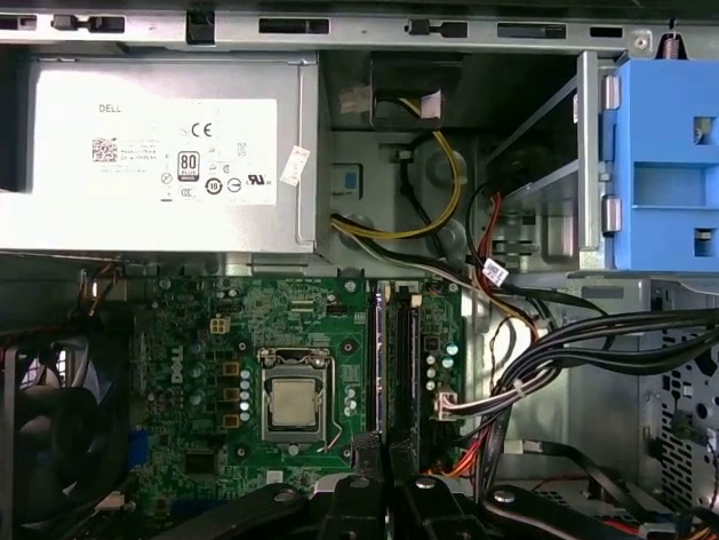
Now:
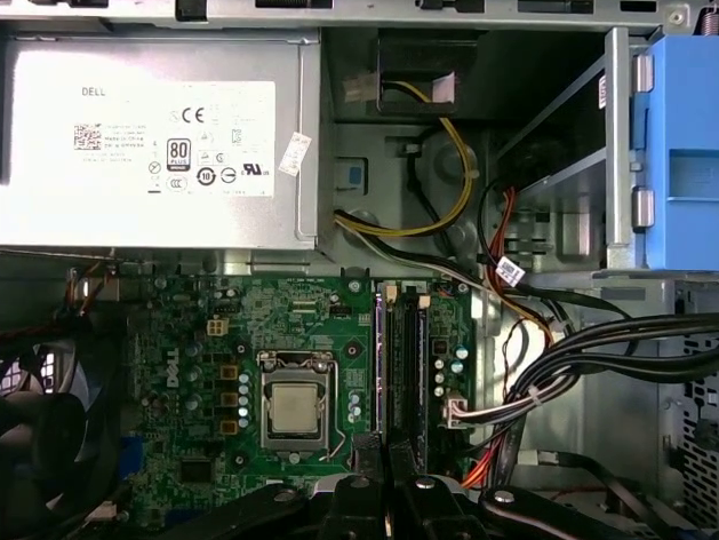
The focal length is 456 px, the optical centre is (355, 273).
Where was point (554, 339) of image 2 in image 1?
[539, 335]
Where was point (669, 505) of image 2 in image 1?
[648, 492]
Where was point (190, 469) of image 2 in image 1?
[194, 461]
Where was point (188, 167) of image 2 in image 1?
[197, 178]
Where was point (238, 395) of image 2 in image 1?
[239, 390]
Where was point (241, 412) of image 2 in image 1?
[243, 406]
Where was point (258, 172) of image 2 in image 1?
[262, 182]
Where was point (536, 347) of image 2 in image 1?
[522, 343]
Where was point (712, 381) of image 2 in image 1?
[687, 374]
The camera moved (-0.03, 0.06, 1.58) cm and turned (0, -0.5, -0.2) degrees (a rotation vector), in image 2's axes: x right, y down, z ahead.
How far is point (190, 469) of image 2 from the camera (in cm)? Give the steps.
Match in image 1: (194, 461)
Lens distortion: small
Corrected for the turn = (194, 461) rotated by (0, 0.5, 0.2) degrees = (198, 460)
Disparity in y = 460 - 469 = -9 px, too small to triangulate
Depth ≈ 30.2 cm
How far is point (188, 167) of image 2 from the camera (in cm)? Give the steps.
Match in image 1: (197, 178)
Lens distortion: small
Corrected for the turn = (197, 178) rotated by (0, 0.5, 0.2) degrees = (202, 178)
Disparity in x = 202 - 188 = 14 px
Pixels from centre = 202 - 355 = -153 px
Depth = (focal length · move right - pixels from centre · move ahead) / disparity = (456 · (-0.03) - (-153) · 1.58) / 14 = (-13.68 - (-241.74)) / 14 = 228.06 / 14 = 16.3 cm
